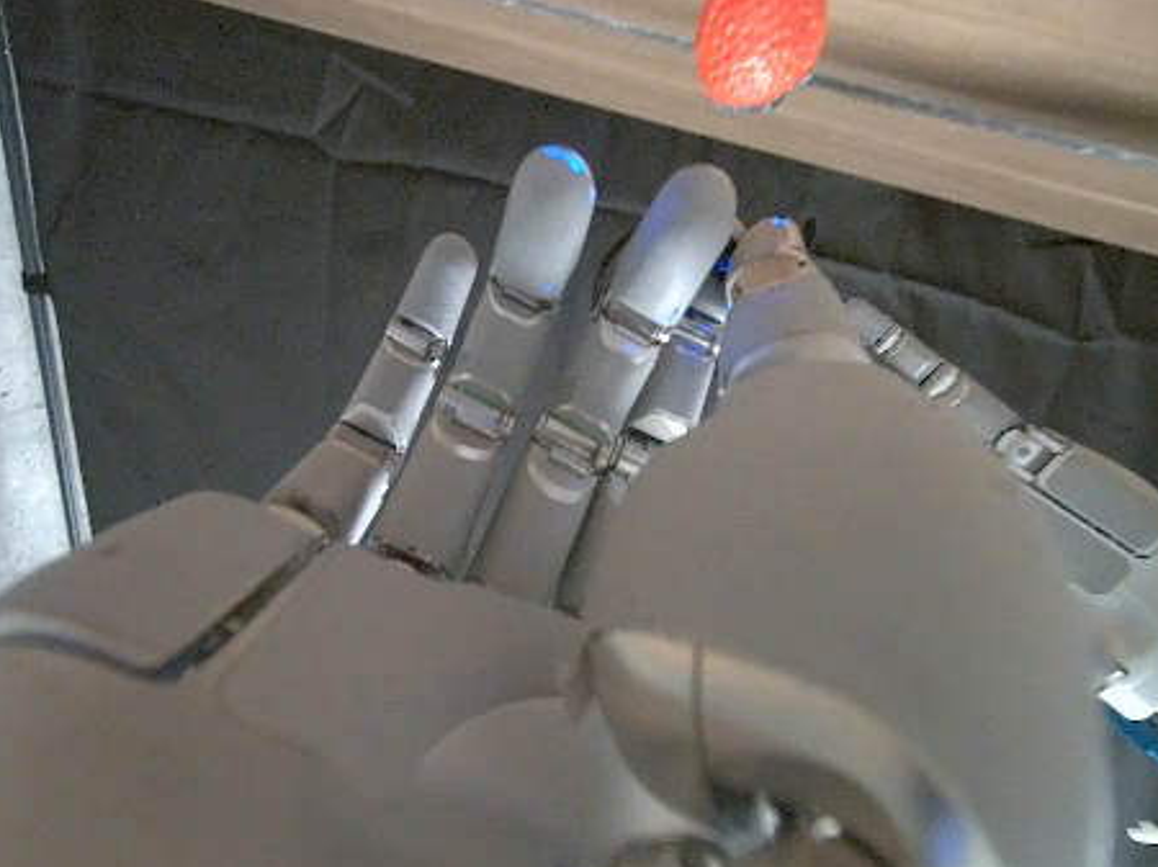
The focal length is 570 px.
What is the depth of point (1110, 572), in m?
0.247
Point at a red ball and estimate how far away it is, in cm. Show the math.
Location: (757, 34)
Endpoints: (696, 43), (824, 43)
Size in pixels = 824 - 696 = 128 px
Physical size ≈ 4.3 cm
Depth = focal length · physical size / size in pixels = 570 · 4.3 / 128 = 19.1 cm
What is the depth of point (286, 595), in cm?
6.6
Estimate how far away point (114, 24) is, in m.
0.615
